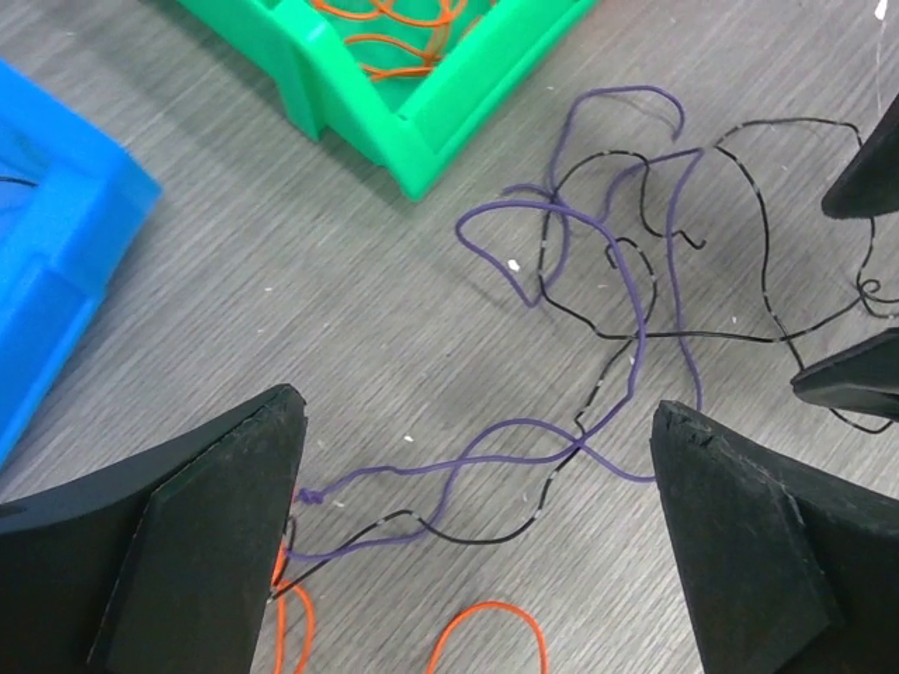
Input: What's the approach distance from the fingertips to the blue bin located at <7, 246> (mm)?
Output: 48 mm
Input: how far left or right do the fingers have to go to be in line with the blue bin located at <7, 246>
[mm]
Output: 133 mm left
